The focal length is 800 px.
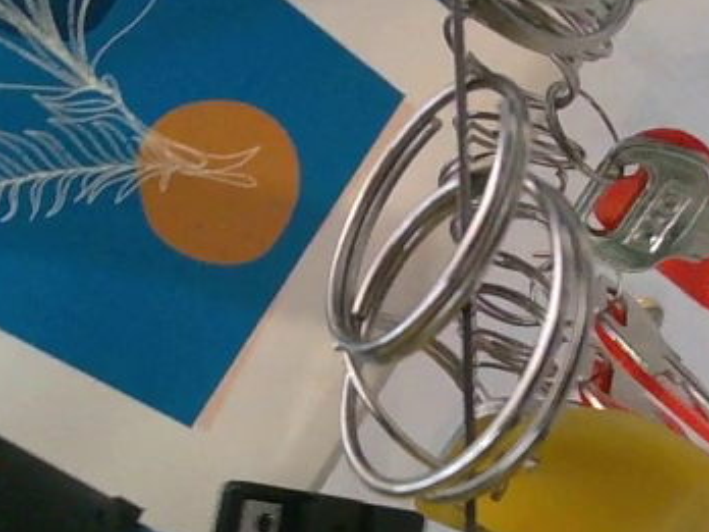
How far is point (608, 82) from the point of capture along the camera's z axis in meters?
0.792

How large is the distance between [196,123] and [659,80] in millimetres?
443

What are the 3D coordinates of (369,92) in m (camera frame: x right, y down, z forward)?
(0.018, -0.184, 0.864)

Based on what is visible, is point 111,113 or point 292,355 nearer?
point 111,113

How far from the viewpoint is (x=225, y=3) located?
0.813m

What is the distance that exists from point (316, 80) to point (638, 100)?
12.89 inches

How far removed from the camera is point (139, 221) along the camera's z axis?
803mm

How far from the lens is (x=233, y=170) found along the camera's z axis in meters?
0.826

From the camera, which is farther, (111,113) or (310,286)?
(310,286)

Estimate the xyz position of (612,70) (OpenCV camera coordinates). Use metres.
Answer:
(0.263, -0.201, 0.798)

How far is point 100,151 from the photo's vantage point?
788mm

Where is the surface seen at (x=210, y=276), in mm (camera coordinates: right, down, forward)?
(-141, 11, 826)

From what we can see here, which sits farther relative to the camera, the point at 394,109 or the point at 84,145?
the point at 394,109

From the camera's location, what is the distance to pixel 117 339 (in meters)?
0.804

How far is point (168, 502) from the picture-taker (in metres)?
0.833

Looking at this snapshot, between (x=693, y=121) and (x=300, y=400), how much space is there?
0.486m

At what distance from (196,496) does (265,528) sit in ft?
2.097

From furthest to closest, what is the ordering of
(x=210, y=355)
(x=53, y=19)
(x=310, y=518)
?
(x=210, y=355), (x=53, y=19), (x=310, y=518)

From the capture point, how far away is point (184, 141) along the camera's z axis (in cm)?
81.0

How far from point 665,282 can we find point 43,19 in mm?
590

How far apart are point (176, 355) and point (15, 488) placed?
0.563 m

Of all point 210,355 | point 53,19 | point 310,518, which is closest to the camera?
point 310,518

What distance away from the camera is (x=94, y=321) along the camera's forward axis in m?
0.797
